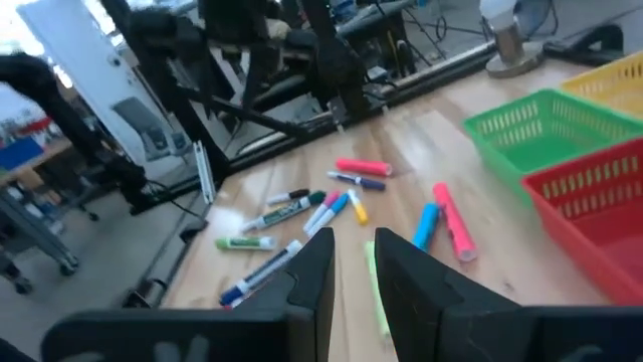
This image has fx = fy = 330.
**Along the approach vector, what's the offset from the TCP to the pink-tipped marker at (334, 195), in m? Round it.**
The pink-tipped marker at (334, 195) is 0.37 m ahead.

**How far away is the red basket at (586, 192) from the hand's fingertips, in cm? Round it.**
Distance is 28 cm.

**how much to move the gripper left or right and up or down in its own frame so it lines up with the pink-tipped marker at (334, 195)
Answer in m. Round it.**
It's 0.01 m right and 0.14 m down in the gripper's frame.

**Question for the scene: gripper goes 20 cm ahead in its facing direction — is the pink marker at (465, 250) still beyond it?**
nope

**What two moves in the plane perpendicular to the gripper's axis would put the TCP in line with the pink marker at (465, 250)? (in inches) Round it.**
To line the gripper up with the pink marker at (465, 250) in its own frame, it should move 5 in right and 4 in down.

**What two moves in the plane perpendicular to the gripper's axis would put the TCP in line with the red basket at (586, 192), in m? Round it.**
To line the gripper up with the red basket at (586, 192) in its own frame, it should move 0.22 m right and 0.05 m down.

